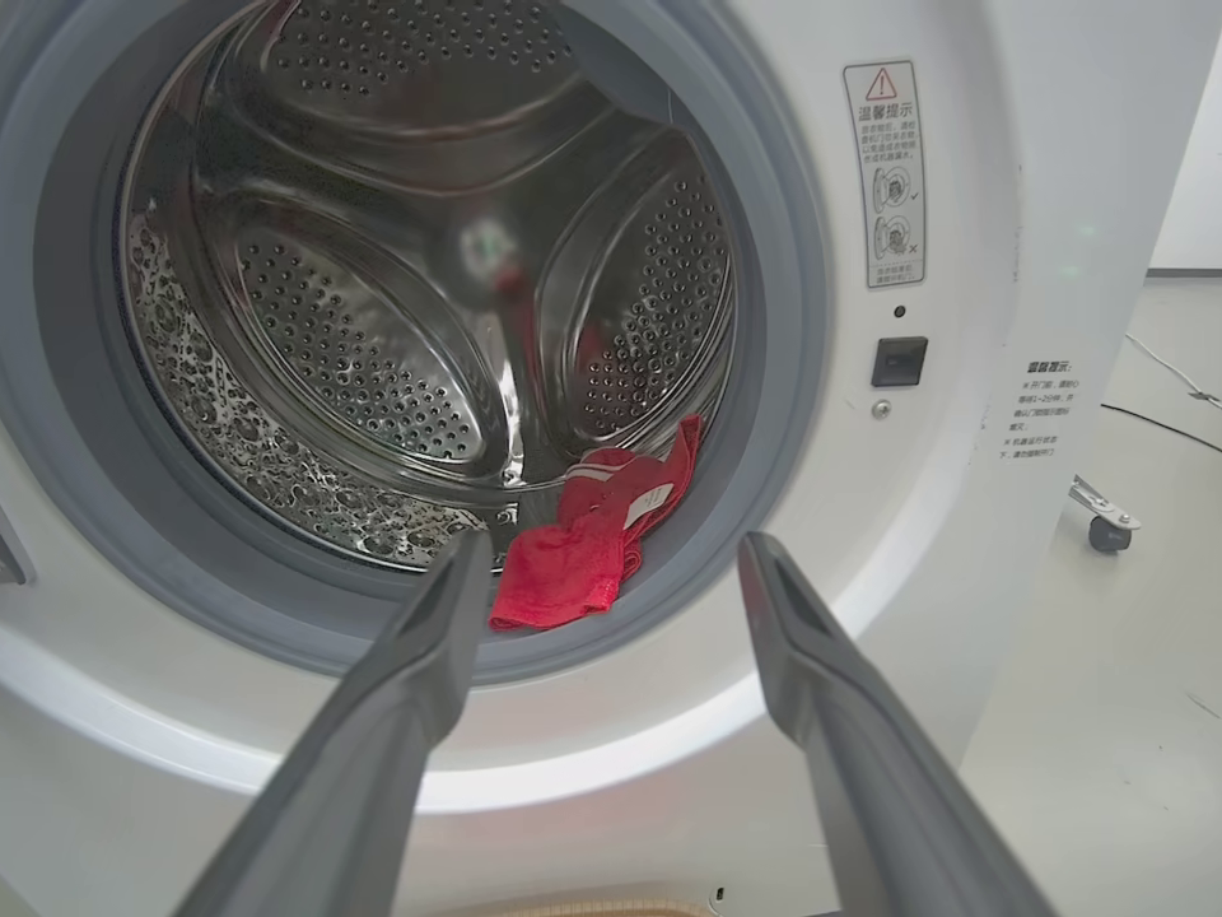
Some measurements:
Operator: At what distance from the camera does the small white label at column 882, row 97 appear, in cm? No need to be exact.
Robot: 22 cm
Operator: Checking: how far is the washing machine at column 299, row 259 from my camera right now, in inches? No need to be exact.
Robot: 21 in
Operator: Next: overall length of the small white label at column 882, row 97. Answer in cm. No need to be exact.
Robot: 8 cm
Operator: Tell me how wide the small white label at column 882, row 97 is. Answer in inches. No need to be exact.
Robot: 1 in
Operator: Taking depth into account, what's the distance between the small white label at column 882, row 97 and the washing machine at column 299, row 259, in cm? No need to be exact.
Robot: 49 cm
